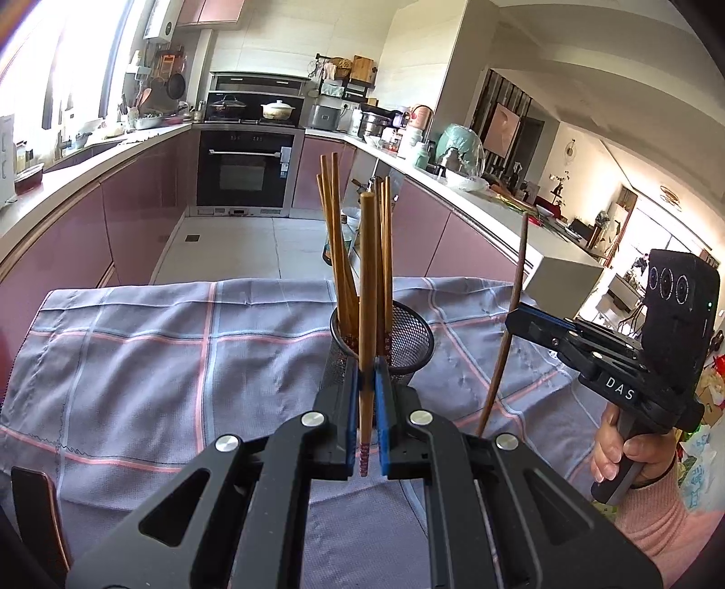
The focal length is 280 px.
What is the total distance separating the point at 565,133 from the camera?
10.381ft

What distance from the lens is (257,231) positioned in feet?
6.515

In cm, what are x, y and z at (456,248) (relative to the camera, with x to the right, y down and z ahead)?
(32.9, -16.2, 95.7)

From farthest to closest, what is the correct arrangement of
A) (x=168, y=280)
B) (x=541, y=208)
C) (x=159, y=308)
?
(x=541, y=208) → (x=168, y=280) → (x=159, y=308)

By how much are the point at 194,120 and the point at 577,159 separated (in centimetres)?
534.0

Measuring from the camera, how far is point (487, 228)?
2.642ft

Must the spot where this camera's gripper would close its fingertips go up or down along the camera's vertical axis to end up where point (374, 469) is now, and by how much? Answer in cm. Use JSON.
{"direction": "down", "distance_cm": 12.4}

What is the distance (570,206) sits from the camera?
367.0 centimetres

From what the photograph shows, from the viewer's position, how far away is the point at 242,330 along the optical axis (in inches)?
11.80

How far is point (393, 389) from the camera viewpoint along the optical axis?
9.7cm

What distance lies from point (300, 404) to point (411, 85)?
2.186 m

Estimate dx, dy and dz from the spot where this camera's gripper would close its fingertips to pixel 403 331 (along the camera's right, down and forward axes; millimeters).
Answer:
(38, 3, 137)

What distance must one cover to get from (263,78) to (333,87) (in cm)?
65.3

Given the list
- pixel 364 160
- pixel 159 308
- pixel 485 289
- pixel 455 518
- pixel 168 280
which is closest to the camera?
pixel 455 518

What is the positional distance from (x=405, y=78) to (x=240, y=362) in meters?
2.301

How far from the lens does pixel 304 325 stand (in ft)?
1.114

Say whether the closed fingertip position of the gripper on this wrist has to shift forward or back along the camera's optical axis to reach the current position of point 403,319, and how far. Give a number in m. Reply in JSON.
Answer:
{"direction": "forward", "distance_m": 0.133}

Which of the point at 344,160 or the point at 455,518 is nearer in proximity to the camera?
the point at 455,518

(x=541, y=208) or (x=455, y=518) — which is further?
(x=541, y=208)

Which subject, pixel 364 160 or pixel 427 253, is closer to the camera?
pixel 427 253

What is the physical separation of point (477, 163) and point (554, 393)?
4.917ft

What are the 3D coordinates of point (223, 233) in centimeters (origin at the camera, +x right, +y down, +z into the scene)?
(-104.5, -44.5, 184.6)

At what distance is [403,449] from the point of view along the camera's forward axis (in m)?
0.070

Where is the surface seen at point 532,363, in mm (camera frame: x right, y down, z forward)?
(274, 114, 386)

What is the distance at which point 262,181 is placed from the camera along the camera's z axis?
6.594 feet

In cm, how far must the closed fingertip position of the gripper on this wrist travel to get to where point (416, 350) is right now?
11.7

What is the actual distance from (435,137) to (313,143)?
0.953m
